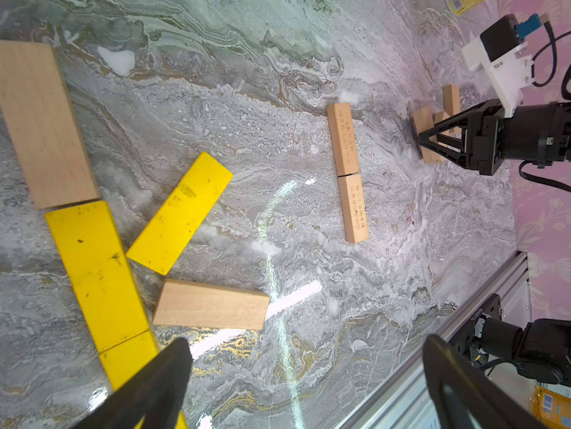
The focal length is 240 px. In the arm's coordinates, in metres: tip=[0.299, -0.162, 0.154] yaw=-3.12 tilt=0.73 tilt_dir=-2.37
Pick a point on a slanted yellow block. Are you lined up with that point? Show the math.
Slanted yellow block: at (181, 212)
Spot straight below the gripper: (219, 272)
Offset right in the picture: about -0.032 m
Offset up in the picture: about 0.050 m
Picture right, in the arm's axes = (cos(yaw), sin(yaw)) = (cos(-3.12), sin(-3.12)) = (-1.000, -0.022)
Picture up, in the arm's axes = (-sin(yaw), cos(yaw)) = (0.022, -1.000)
Move = offset right * picture right + offset up * picture up = -0.032 * (-1.000, -0.022) + 0.050 * (0.022, -1.000) = (0.033, -0.049) m
Goal = tip + move = (0.299, -0.162) + (0.033, -0.049) = (0.332, -0.211) m
Distance to move = sqrt(0.033^2 + (-0.049)^2) = 0.059 m
Lined up (within 0.02 m)? 0.059 >= 0.02, so no
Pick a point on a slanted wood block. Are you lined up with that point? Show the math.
Slanted wood block: at (210, 304)
Spot straight below the gripper: (219, 272)
Offset right in the picture: about -0.010 m
Offset up in the picture: about -0.020 m
Picture right, in the arm's axes = (cos(yaw), sin(yaw)) = (cos(-3.12), sin(-3.12)) = (-1.000, -0.022)
Picture up, in the arm's axes = (-sin(yaw), cos(yaw)) = (0.022, -1.000)
Move = offset right * picture right + offset up * picture up = -0.010 * (-1.000, -0.022) + (-0.020) * (0.022, -1.000) = (0.010, 0.020) m
Goal = tip + move = (0.299, -0.162) + (0.010, 0.020) = (0.309, -0.142) m
Distance to move = sqrt(0.010^2 + 0.020^2) = 0.022 m
Lined up (within 0.02 m)? 0.022 >= 0.02, so no
